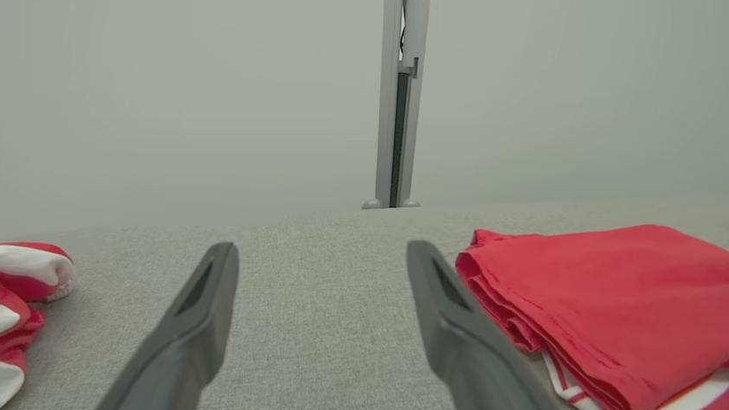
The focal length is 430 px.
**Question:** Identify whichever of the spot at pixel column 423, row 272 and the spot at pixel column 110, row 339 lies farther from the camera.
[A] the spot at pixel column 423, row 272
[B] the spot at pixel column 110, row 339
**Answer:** [B]

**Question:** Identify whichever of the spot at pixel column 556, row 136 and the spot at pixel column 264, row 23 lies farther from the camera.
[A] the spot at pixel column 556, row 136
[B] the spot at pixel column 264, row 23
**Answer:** [A]

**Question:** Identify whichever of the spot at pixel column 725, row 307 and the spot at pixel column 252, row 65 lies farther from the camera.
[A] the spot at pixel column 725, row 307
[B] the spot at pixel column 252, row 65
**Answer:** [B]

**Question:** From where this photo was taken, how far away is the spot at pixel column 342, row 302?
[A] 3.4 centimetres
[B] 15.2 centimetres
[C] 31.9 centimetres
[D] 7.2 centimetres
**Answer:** [C]

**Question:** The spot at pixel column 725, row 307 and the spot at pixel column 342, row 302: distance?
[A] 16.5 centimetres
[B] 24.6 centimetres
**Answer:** [B]

